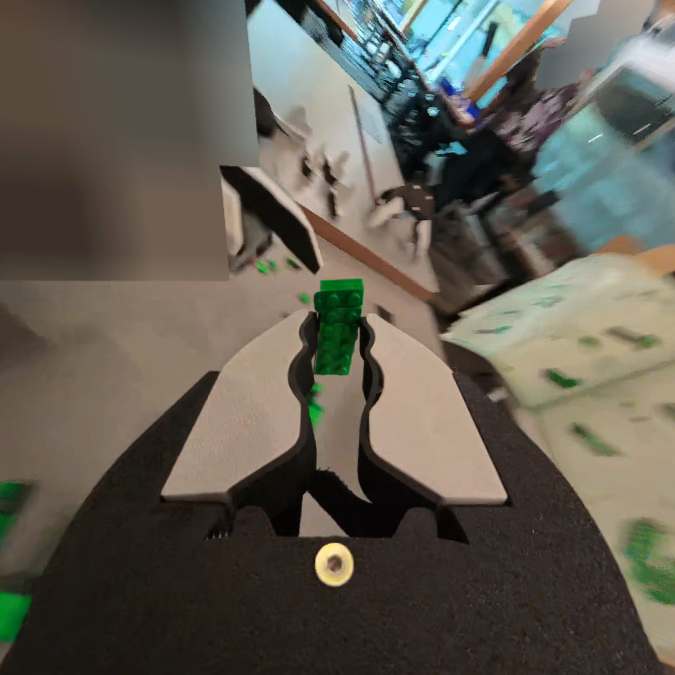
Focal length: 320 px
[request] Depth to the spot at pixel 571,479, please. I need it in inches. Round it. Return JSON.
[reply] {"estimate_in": 12}
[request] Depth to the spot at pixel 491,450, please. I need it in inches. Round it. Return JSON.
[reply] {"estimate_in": 3}
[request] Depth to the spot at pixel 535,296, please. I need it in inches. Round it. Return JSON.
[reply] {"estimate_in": 16}
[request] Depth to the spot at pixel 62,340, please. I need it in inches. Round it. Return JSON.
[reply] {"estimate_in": 10}
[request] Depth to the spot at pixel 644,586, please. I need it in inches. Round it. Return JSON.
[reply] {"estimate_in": 10}
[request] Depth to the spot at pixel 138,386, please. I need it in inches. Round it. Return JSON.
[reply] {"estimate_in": 11}
